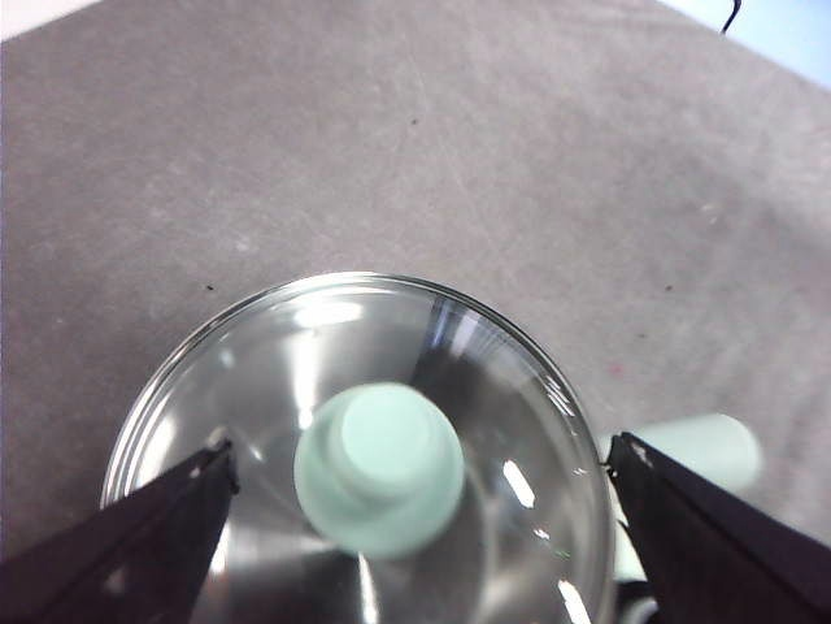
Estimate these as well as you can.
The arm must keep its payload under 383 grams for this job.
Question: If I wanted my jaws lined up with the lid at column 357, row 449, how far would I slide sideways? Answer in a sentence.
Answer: Seen from the wrist camera, the lid at column 357, row 449 is offset from the fingertips by 0.019 metres left.

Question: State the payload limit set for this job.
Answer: 383 grams

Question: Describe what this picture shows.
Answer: A shiny round metal lid with a pale green knob sits between dark gripper fingers, with a pale green handle beside it and a grey surface around it.

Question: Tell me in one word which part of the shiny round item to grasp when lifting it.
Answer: Knob

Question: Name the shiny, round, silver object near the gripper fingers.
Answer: A pot lid

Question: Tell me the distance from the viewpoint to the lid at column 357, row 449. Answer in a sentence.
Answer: In this image, the depth of the lid at column 357, row 449 is roughly 0.154 metres.

